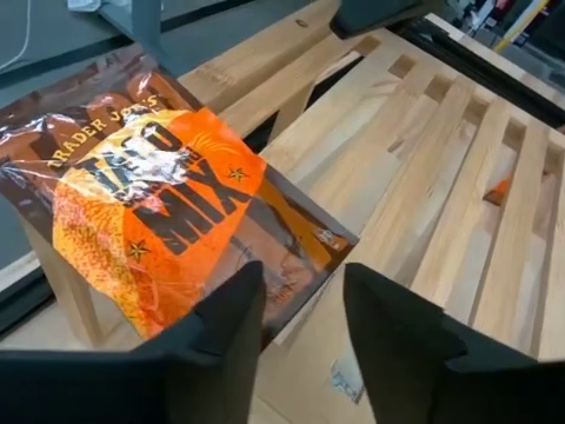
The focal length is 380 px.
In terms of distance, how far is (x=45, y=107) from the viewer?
5.39 inches

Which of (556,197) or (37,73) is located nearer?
(556,197)

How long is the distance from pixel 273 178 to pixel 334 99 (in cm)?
8.9

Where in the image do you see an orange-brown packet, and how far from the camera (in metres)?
(155, 212), 0.121 metres

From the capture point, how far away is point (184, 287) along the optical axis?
4.45 inches

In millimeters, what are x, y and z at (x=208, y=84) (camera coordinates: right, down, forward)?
(-36, -62, 184)

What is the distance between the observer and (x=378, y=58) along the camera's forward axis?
24.6 cm

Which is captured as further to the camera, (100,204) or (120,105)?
(120,105)

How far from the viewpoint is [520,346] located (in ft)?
0.518

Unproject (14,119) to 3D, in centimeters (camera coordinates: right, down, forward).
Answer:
(-9.8, -3.4, 13.2)

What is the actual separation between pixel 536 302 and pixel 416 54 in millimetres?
174

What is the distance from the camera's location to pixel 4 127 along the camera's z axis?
0.426 ft

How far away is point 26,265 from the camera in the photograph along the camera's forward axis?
10.50 inches

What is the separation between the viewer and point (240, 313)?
7.3 centimetres

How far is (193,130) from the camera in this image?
0.143 meters

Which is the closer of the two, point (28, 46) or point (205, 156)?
point (205, 156)

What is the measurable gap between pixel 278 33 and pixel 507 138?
0.156m
